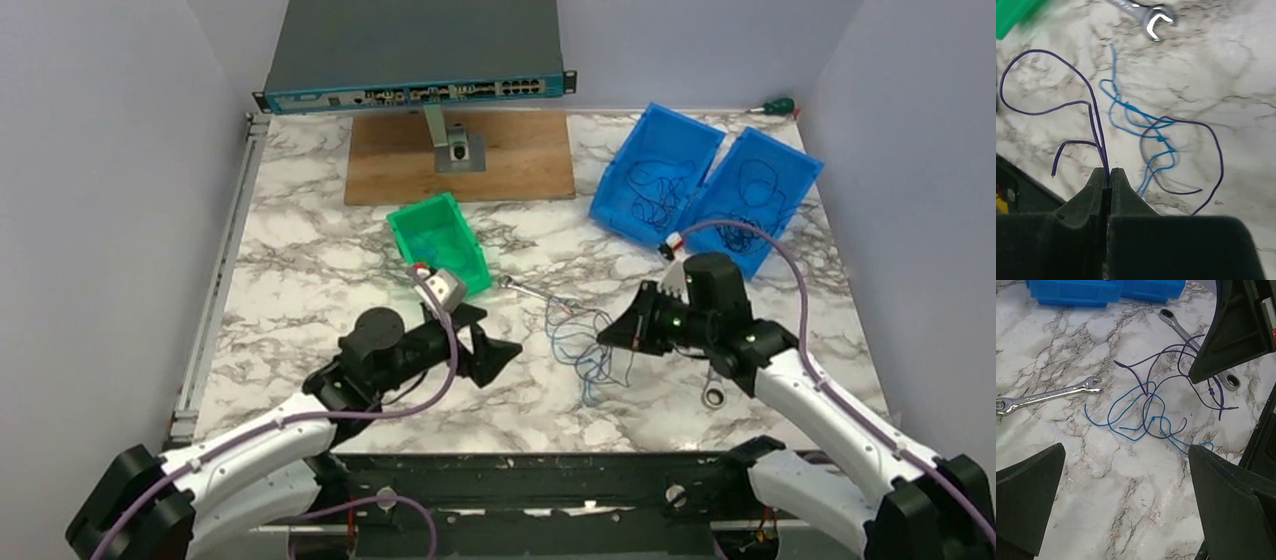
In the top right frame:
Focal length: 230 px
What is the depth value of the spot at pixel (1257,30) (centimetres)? 16.1 centimetres or so.
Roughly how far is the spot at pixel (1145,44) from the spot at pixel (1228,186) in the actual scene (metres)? It comes to 0.146 metres.
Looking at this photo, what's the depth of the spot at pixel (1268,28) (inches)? Depth: 6.2 inches.
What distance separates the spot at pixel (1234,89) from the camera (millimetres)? I'd say 178 millimetres.
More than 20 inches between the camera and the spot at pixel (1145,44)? No
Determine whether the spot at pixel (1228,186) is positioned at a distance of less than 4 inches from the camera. No
